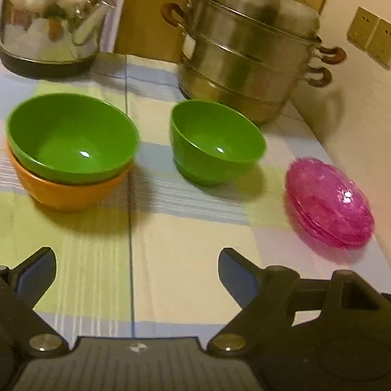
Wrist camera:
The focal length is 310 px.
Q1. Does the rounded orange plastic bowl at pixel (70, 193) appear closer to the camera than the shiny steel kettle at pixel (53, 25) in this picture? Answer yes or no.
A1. Yes

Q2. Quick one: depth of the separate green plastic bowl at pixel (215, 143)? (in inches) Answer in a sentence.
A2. It's 20.5 inches away.

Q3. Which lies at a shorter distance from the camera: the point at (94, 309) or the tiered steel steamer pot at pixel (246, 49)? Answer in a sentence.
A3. The point at (94, 309) is nearer the lens.

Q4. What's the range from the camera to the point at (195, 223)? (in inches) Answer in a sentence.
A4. I'd estimate 16.4 inches.

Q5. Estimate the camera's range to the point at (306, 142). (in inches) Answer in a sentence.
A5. Its depth is about 27.7 inches.

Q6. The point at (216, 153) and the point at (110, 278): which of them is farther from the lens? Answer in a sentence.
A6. I'd go with the point at (216, 153).

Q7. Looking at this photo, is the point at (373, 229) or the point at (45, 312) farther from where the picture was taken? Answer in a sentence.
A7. The point at (373, 229) is the farther one.

